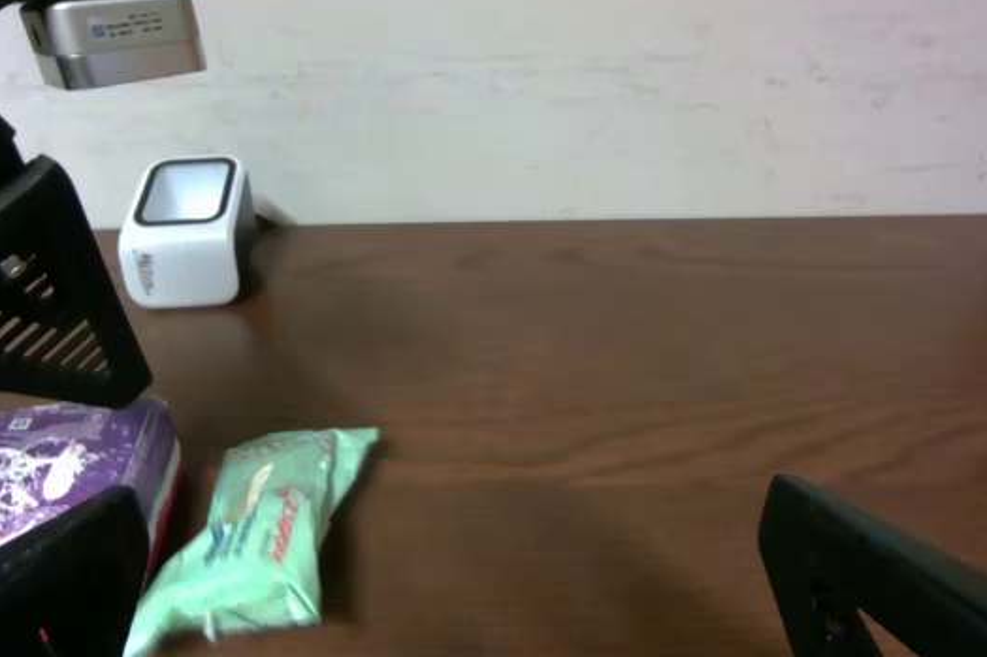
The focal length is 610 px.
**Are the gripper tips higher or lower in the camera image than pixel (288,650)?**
The gripper tips are higher in the camera image.

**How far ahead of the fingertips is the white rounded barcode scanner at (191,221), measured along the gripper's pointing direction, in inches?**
Something like 14.7 in.

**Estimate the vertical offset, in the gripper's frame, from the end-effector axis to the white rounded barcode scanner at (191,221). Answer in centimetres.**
It's 5.5 cm down.

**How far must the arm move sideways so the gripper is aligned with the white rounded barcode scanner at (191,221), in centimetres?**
Best guess: 19.2 cm left.

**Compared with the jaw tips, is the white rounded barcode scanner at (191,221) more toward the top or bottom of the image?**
The white rounded barcode scanner at (191,221) is closer to the top edge than the jaw tips.

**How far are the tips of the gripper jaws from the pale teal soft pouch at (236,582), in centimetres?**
Something like 16.8 cm.

